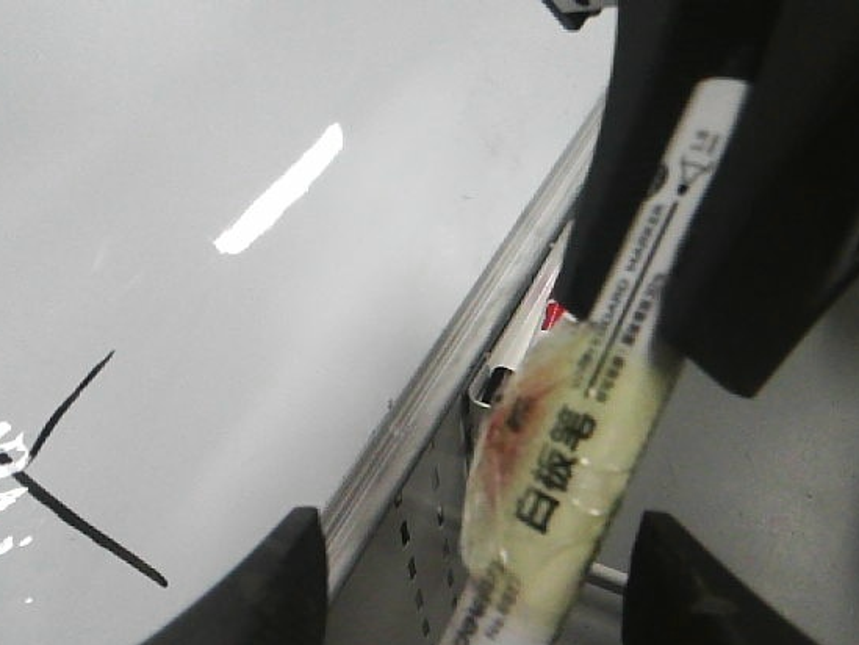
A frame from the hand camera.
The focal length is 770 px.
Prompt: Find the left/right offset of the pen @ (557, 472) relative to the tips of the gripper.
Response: right by 1.2 cm

